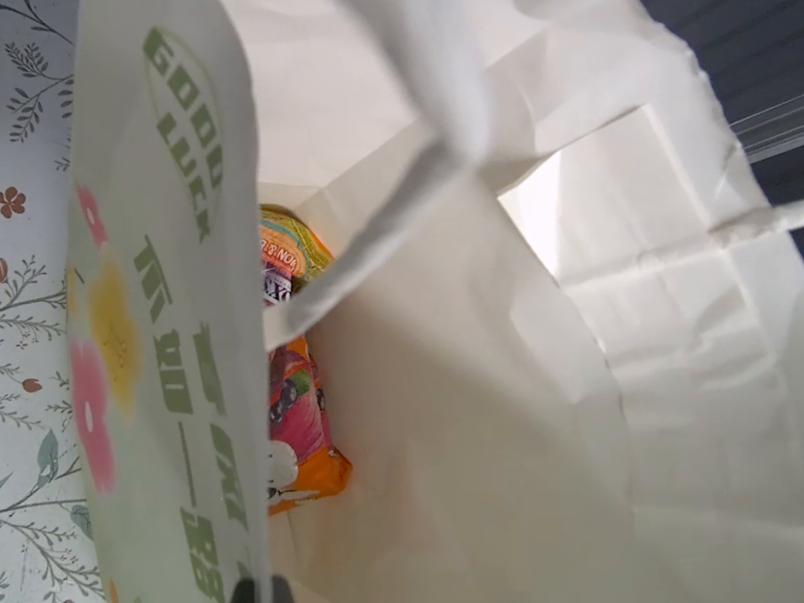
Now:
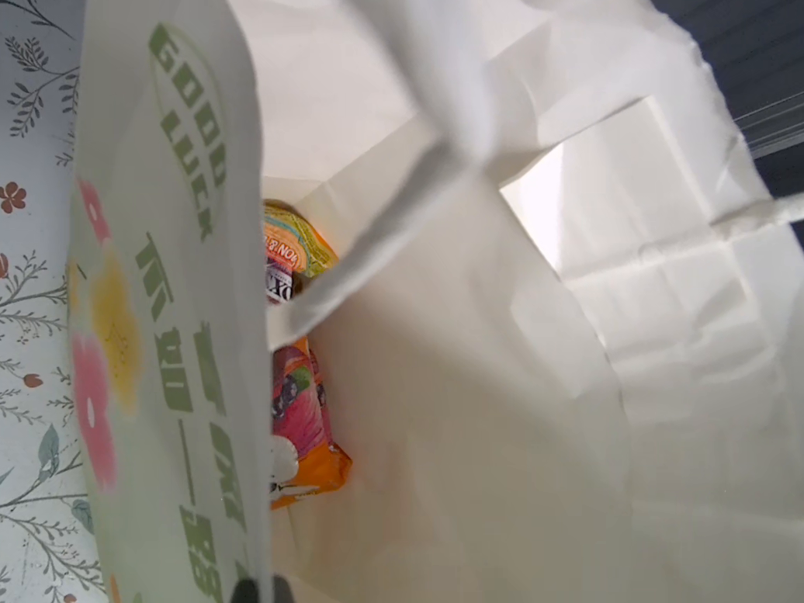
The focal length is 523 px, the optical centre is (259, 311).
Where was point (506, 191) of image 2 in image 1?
[504, 198]
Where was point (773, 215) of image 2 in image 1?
[772, 222]
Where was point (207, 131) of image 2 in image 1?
[203, 133]
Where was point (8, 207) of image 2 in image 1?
[7, 212]
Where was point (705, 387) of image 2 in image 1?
[706, 392]
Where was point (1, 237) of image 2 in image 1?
[0, 242]
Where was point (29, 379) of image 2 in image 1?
[28, 384]
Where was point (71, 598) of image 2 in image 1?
out of view
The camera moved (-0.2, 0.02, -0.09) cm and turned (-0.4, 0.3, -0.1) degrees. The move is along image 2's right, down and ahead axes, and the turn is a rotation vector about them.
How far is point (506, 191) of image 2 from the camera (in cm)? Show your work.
In image 1: (504, 198)
Lens distortion: small
With the camera's turn undone = (504, 198) rotated by (0.4, -0.3, 0.1) degrees = (501, 195)
Shift in x = 501 − 506 = -5 px, too small to triangulate
Depth ≈ 16.4 cm
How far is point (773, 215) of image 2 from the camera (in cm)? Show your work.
In image 1: (772, 222)
Lens distortion: small
With the camera's turn undone = (772, 222) rotated by (0.4, -0.3, 0.1) degrees = (767, 220)
Shift in x = 767 − 773 = -6 px, too small to triangulate
Depth ≈ 12.7 cm
